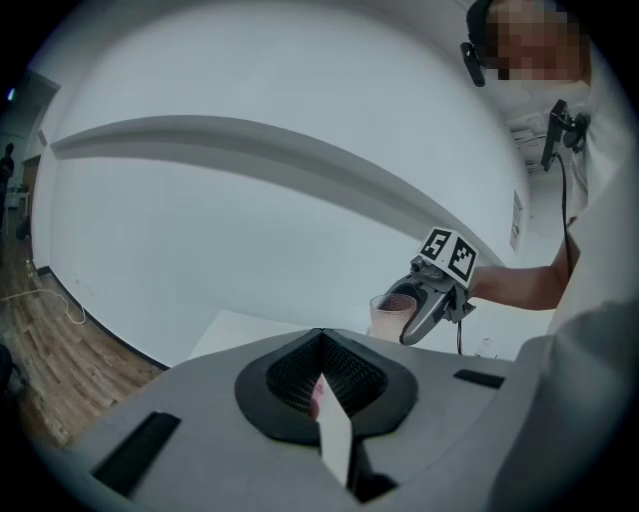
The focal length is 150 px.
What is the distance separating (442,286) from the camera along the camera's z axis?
0.629ft

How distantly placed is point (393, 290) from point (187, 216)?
0.839m

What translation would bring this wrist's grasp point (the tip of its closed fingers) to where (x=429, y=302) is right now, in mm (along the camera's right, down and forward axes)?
(155, 15, 83)

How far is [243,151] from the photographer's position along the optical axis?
0.546m

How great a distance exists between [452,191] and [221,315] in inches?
48.54

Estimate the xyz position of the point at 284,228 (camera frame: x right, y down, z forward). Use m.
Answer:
(-0.158, -0.123, 0.635)

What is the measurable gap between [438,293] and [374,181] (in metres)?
0.607

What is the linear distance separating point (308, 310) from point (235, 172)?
0.720 meters

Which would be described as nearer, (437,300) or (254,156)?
(437,300)

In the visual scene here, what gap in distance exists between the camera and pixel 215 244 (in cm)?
59.0

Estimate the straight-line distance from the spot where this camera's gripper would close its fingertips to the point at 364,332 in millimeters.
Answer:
828

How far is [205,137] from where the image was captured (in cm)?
49.1

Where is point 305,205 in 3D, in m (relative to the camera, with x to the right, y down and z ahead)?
(-0.069, -0.224, 0.636)

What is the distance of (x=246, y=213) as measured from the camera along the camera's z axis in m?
0.596

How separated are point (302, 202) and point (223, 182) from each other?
36.4 cm

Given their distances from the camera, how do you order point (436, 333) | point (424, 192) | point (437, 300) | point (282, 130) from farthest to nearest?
point (436, 333) > point (424, 192) > point (282, 130) > point (437, 300)

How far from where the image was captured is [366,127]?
465mm

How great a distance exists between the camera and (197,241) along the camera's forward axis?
22.55 inches

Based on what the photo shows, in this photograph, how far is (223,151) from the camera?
528 mm

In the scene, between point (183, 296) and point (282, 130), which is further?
point (183, 296)

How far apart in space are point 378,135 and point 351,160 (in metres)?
0.155

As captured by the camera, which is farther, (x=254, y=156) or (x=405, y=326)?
(x=254, y=156)

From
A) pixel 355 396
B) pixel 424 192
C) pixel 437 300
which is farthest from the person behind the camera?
pixel 424 192

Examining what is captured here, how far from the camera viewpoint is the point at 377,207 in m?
0.698

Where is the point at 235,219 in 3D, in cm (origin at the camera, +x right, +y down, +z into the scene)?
(-36.9, -16.1, 59.1)

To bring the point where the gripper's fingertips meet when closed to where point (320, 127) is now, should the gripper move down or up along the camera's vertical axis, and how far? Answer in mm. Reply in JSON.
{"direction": "up", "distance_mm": 509}

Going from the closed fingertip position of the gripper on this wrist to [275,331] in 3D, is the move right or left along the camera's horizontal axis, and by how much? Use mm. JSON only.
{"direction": "left", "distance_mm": 196}
